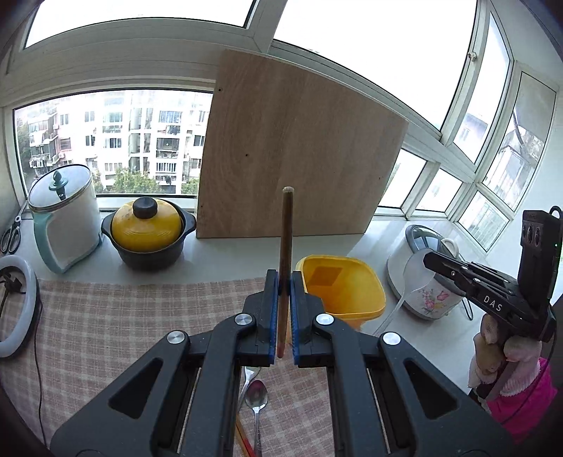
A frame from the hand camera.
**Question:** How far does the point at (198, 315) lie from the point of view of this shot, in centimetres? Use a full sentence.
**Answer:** Measured from the camera, the point at (198, 315) is 33.4 centimetres away.

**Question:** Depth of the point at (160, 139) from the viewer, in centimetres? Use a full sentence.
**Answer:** The point at (160, 139) sits 43.2 centimetres from the camera.

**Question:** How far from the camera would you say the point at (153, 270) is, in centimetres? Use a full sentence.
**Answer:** The z-distance from the camera to the point at (153, 270) is 36.7 centimetres.

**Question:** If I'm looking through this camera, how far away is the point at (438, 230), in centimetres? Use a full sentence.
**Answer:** Looking through the camera, the point at (438, 230) is about 104.9 centimetres away.

